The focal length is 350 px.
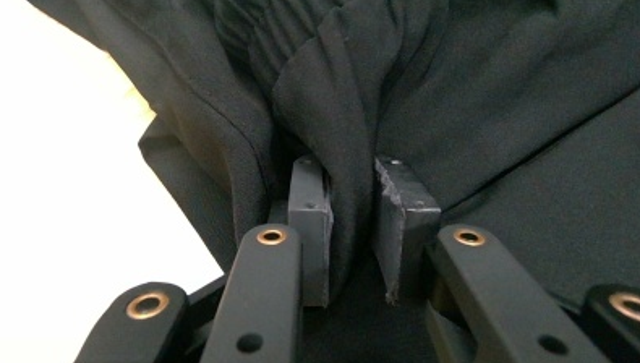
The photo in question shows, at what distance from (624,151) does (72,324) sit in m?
0.207

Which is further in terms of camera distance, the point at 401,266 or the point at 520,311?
the point at 401,266

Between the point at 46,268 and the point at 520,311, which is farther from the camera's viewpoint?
the point at 46,268

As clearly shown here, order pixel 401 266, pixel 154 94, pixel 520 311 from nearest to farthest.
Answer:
pixel 520 311, pixel 401 266, pixel 154 94

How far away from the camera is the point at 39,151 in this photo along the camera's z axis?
132mm

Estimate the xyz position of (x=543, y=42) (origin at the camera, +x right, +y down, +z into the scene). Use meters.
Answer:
(0.082, -0.051, 0.130)

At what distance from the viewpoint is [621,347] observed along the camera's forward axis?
5.3 cm

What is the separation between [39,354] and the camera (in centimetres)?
10.9

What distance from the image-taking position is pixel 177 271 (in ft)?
0.397

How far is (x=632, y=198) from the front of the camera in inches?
5.07

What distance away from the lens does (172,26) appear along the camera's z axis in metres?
0.105

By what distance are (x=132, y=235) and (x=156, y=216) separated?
1.1 cm

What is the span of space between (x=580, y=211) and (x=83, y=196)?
18.1 centimetres

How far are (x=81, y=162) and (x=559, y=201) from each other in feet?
0.584

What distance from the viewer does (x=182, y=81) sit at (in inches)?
3.94

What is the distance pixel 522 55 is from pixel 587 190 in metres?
0.054

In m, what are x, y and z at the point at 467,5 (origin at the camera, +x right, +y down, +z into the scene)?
(0.052, -0.063, 0.125)

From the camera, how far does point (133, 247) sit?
0.401ft

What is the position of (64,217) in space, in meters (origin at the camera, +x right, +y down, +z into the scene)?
(-0.093, 0.013, 0.124)

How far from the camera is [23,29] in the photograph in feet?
0.494

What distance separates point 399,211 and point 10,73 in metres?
0.169

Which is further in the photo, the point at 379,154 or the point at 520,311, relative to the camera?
the point at 379,154

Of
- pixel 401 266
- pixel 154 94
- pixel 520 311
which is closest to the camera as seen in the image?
pixel 520 311
